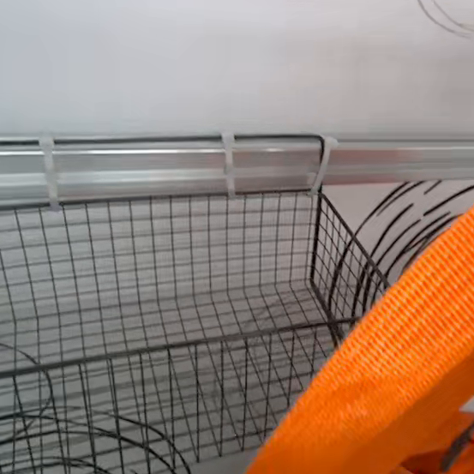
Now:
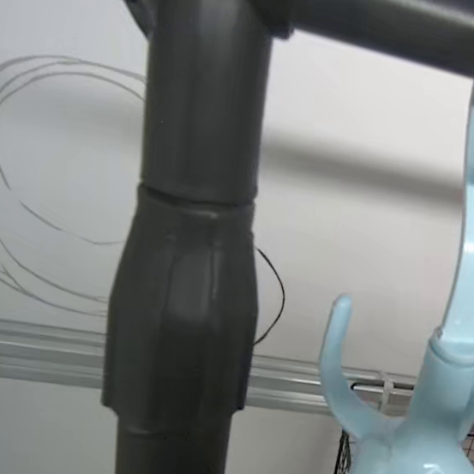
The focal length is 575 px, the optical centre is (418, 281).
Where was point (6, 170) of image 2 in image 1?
out of view
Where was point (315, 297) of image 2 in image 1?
out of view
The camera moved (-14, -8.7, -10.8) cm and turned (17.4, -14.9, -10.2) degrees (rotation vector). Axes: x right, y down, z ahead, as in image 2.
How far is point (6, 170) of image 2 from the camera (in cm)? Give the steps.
Match in image 1: out of view, so can't triangulate
Depth by eye ≈ 42.7 cm
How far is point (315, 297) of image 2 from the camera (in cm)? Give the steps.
Match in image 1: out of view, so can't triangulate
Depth by eye ≈ 50.2 cm
